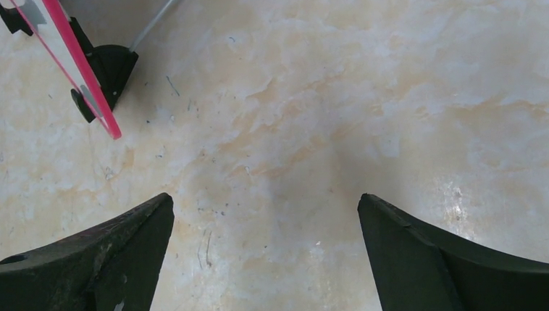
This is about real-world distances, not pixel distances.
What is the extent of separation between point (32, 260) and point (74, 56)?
0.133m

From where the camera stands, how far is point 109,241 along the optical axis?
3.53 inches

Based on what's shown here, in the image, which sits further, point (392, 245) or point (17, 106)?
point (17, 106)

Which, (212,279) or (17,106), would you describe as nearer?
(212,279)

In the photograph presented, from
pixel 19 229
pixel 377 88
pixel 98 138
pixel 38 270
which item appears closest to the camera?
pixel 38 270

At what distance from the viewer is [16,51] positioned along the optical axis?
34.9 centimetres

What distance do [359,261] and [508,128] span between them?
12.4cm

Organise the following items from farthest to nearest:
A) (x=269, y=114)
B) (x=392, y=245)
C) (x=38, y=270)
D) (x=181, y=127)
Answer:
(x=181, y=127) → (x=269, y=114) → (x=392, y=245) → (x=38, y=270)

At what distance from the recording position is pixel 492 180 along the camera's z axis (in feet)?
0.619

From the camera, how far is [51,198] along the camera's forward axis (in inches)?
12.16

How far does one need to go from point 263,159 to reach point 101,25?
22.4 centimetres

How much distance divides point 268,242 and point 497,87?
0.184 m

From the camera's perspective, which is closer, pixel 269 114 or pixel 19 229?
pixel 269 114

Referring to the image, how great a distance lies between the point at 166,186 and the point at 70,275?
0.199m

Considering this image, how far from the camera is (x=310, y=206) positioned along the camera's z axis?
8.80 inches

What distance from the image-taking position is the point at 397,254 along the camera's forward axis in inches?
4.08

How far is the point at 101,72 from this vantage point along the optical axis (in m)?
0.258

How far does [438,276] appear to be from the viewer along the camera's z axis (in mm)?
79

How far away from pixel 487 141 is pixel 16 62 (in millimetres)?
458

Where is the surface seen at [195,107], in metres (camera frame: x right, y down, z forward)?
(-0.067, -0.040, 0.264)

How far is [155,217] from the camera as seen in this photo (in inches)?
4.88

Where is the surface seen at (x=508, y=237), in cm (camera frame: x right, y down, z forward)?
(14.0, 4.9, 18.3)

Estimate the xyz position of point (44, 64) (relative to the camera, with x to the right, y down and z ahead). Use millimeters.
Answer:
(-245, -97, 332)
